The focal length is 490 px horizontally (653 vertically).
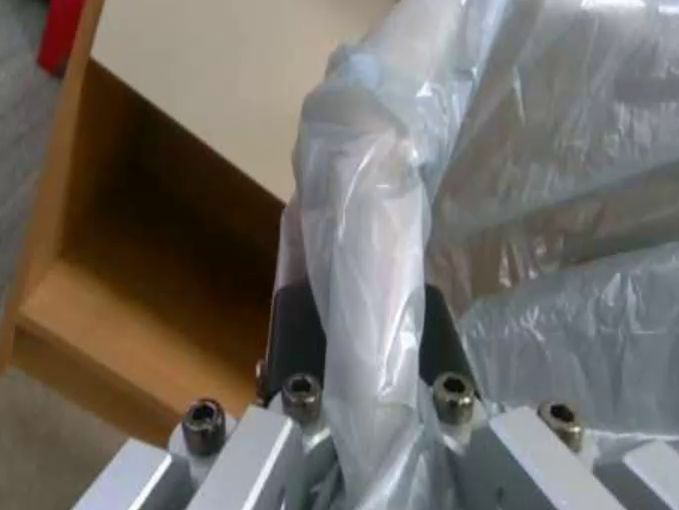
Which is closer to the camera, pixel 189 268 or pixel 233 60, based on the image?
pixel 233 60

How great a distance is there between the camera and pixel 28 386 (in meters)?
0.460

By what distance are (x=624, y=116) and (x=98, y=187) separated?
0.513 meters

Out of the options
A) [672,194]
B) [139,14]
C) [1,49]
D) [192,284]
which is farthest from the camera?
[1,49]

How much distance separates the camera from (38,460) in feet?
1.404

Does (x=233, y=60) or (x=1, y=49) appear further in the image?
(x=1, y=49)

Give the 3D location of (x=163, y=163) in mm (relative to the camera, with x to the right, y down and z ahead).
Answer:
(-250, -97, 683)

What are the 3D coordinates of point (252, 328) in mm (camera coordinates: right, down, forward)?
(-111, 70, 614)

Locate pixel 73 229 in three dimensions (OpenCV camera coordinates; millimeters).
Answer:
(-280, -20, 497)

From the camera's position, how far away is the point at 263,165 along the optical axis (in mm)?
366

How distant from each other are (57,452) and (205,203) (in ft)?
1.101

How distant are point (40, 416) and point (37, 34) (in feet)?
2.027

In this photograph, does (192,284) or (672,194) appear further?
(192,284)

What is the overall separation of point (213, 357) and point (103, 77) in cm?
25.1

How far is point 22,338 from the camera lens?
0.448m

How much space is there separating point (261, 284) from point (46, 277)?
0.283 metres

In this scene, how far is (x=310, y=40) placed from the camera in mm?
328

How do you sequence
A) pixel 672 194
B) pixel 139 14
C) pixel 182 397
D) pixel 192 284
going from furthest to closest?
pixel 192 284, pixel 182 397, pixel 139 14, pixel 672 194

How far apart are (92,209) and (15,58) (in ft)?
1.256

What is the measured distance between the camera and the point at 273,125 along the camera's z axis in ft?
1.158

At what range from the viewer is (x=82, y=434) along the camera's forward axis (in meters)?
0.466

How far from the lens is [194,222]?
67.2cm

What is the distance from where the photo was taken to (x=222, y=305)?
0.603m
